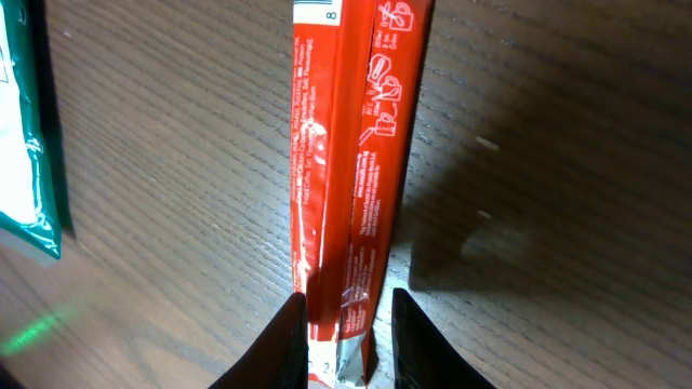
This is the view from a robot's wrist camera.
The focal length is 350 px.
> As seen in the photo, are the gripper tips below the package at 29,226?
Yes
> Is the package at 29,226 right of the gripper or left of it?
Left
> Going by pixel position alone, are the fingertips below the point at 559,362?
No
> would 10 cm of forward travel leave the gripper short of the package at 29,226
No
